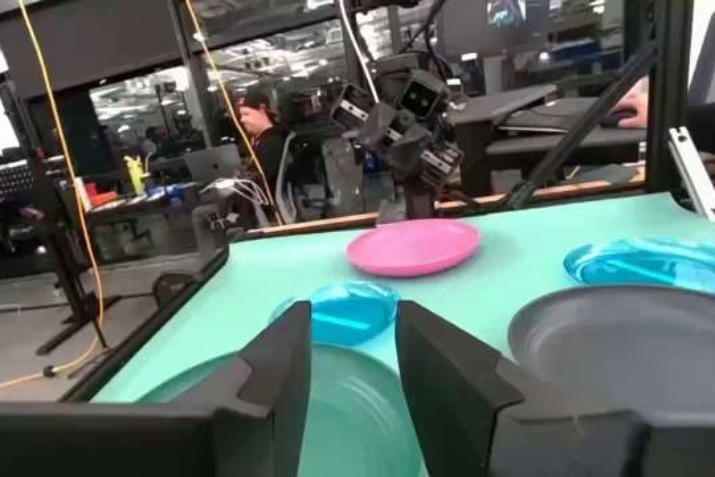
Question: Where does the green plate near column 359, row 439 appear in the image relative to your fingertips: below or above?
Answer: In the image, the green plate near column 359, row 439 is below the fingertips.

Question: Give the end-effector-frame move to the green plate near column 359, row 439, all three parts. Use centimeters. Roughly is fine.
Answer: The fingertips need to go 2 centimetres right, 18 centimetres down and 15 centimetres forward.

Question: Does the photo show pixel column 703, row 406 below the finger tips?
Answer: Yes.

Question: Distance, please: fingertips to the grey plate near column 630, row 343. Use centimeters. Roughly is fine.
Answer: My estimate: 36 centimetres.

